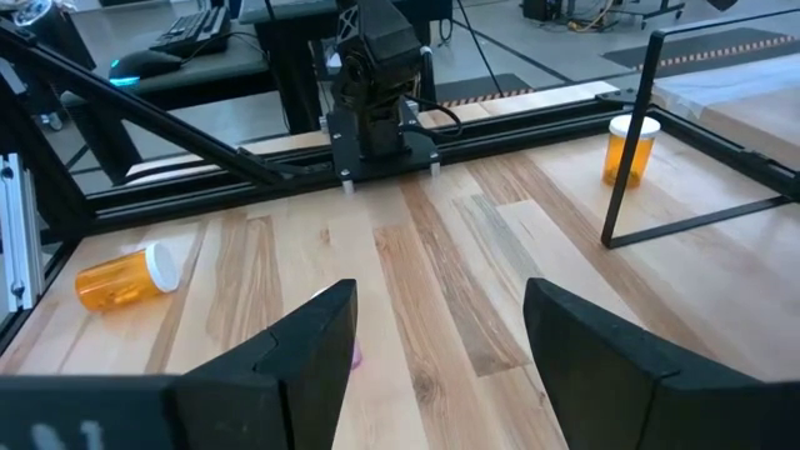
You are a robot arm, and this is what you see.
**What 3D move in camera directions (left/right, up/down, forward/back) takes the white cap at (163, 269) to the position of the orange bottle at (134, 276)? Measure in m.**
0.019 m left; 0.005 m down; 0.011 m back.

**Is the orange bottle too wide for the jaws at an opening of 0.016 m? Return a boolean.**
True

